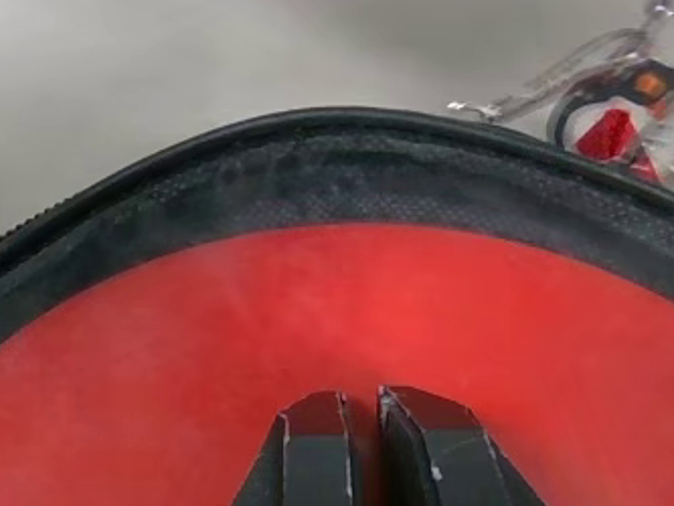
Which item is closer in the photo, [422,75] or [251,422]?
[251,422]

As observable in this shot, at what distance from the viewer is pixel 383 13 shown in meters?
0.18

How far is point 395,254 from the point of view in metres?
0.12

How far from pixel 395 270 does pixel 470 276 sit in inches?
0.45

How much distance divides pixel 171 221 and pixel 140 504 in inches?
1.73

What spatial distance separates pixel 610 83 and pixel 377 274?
2.80 inches

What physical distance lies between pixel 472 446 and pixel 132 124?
4.23 inches

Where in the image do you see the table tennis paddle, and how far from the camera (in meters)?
[138, 460], 0.099 meters

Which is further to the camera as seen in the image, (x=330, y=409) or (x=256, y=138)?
(x=256, y=138)

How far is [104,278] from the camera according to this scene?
11.5cm

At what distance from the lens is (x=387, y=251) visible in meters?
0.12

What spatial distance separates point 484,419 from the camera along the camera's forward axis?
0.11 metres

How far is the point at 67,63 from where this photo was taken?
171 mm

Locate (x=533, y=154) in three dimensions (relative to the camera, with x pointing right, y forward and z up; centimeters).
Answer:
(3.0, 12.9, 1.5)

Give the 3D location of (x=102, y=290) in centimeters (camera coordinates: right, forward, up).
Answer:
(-3.4, 11.4, -0.5)

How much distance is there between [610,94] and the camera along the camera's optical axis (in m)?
0.16

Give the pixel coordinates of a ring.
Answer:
(654,73)

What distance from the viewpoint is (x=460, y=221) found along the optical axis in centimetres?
12.7
